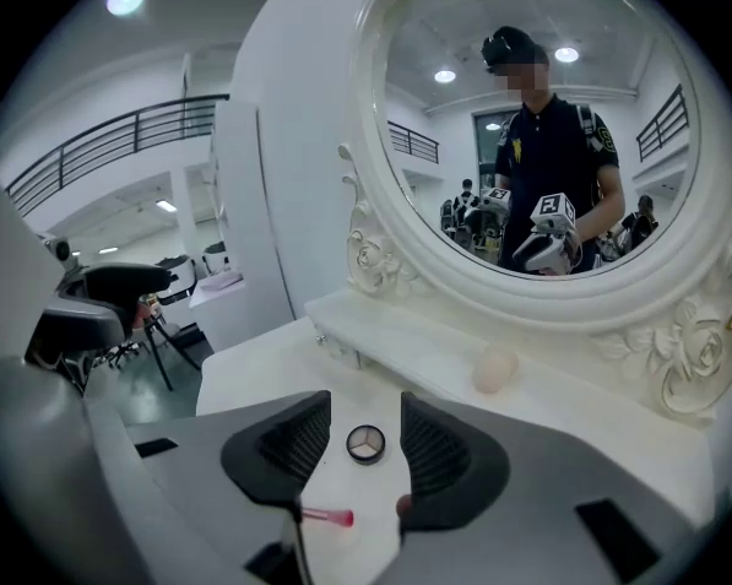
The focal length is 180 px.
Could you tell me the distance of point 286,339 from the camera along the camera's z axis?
45.9 centimetres

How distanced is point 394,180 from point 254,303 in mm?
1137

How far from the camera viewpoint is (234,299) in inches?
39.27

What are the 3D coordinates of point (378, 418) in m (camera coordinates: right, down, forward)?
(0.018, 0.185, 0.238)

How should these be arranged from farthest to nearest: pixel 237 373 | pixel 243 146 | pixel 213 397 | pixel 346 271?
pixel 243 146 > pixel 346 271 > pixel 237 373 > pixel 213 397

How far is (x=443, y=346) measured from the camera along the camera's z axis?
242 millimetres

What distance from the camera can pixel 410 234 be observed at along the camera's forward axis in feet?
0.882

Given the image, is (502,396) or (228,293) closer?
(502,396)

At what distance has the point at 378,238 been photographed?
34.0 centimetres

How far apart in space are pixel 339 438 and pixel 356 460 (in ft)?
0.146

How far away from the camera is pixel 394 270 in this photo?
0.340m

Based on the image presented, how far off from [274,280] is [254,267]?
15.1 centimetres

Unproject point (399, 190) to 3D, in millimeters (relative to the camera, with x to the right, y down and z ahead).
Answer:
(55, -171, 289)

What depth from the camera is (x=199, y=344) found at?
1.527m

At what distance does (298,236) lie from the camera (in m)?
0.771

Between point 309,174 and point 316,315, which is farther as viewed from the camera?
point 309,174

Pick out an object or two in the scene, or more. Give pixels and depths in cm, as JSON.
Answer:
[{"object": "compact", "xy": [364, 443], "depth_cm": 19.2}]

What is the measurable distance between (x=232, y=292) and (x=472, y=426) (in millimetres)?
1257
